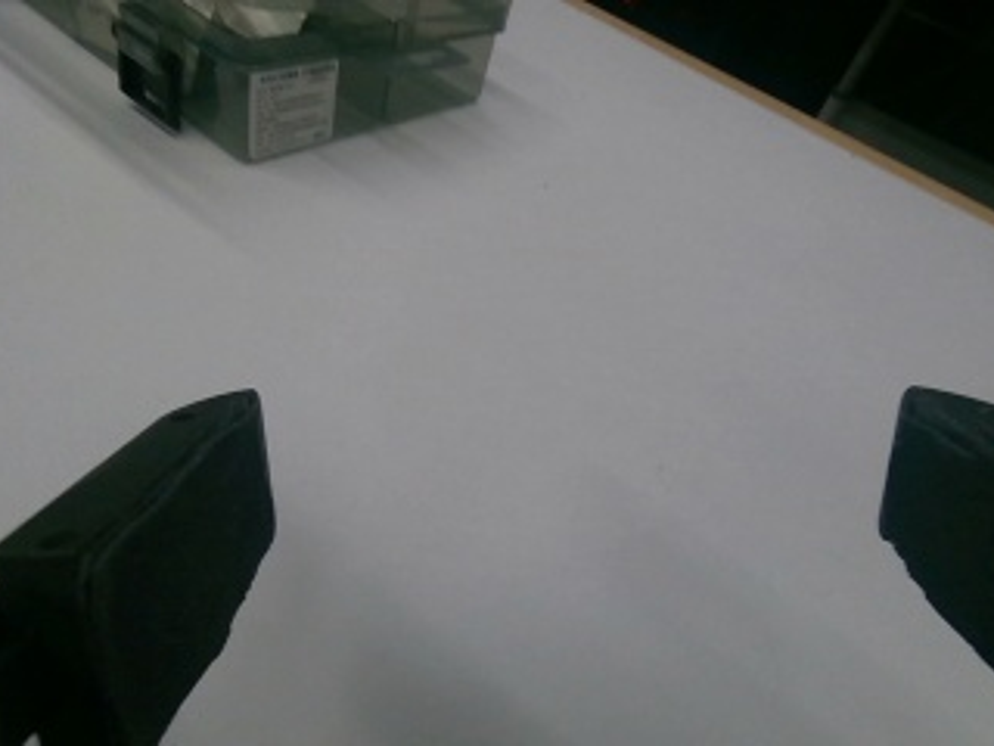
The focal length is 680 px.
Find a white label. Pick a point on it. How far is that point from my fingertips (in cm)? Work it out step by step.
Where the fingertips would meet: at (571, 412), depth ≈ 11.2 cm
White label: at (293, 91), depth ≈ 21.9 cm
Forward = object depth − fingertip depth = 21.9 − 11.2 = 10.7 cm
Right of the fingertips ≈ -8.2 cm
Down from the fingertips ≈ -9.8 cm
Straight-line distance = √(forward² + right² + down²) = √(10.7² + (-8.2)² + (-9.8)²) = 16.7 cm
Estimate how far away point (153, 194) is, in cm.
20.2
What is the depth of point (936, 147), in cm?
147.9
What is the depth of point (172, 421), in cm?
7.9
